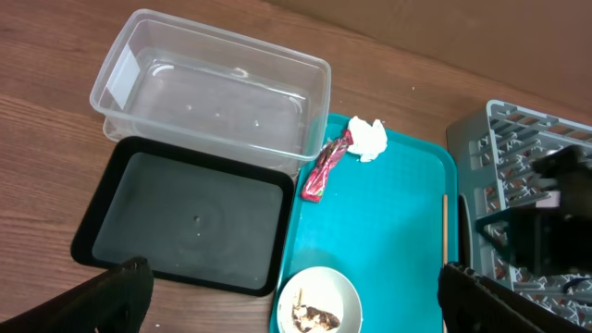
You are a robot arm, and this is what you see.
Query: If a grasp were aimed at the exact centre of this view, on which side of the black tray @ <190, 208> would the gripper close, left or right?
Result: Right
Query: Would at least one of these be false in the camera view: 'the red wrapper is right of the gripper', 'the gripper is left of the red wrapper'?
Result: No
